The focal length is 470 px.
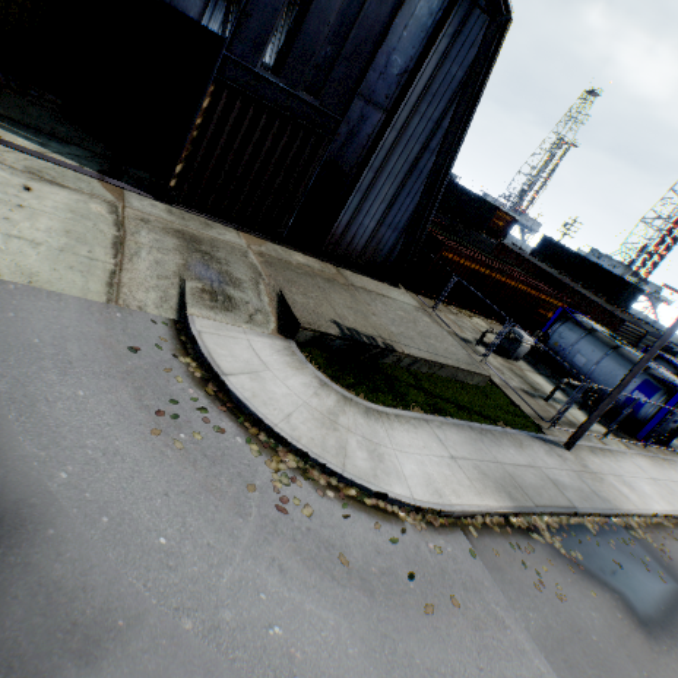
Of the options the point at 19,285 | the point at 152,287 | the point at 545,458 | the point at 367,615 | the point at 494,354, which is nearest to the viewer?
the point at 367,615

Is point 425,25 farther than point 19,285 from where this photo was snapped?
Yes

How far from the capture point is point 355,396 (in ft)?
39.1

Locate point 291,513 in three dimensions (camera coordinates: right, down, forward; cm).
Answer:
(-80, 280, 797)

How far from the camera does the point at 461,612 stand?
8.22 meters

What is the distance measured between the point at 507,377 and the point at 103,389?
1638cm

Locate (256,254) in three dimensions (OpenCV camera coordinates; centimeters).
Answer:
(-278, -287, 1529)

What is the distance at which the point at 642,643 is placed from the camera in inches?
400

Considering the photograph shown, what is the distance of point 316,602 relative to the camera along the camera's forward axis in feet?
22.7

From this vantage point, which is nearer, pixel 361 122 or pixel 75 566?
pixel 75 566

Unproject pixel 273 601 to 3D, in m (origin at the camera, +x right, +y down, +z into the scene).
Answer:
(-0.88, 3.42, 6.58)

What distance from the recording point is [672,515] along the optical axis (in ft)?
54.7

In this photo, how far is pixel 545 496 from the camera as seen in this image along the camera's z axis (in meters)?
12.8

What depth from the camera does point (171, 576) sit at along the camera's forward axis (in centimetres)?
608

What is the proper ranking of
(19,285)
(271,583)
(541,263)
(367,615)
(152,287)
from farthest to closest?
(541,263), (152,287), (19,285), (367,615), (271,583)

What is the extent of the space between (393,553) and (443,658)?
1592 millimetres

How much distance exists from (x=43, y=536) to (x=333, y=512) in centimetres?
450

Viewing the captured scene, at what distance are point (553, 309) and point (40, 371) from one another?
94.6 ft

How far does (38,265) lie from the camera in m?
9.46

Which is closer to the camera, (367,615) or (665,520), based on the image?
(367,615)

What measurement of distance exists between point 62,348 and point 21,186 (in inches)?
215

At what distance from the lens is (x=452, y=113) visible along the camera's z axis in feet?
57.0

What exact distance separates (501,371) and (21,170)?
1846cm
